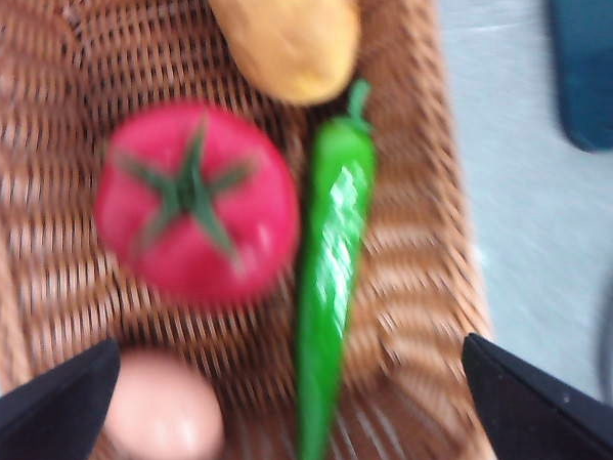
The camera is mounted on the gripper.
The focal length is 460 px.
From the fingertips, the distance to the tomato comes to 2.8 in.
To be in line with the green pepper, the fingertips should slide 0.6 in to the right.
The gripper's vertical error to the orange-yellow fruit, expressed in its own frame, is 3.1 in up.
The basket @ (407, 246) is located 4.2 in from the end effector's fingertips.
For the fingertips to be even with the orange-yellow fruit, the arm must advance 3.9 in.
The remaining forward travel before the fingers are even with the green pepper is 3.6 in.
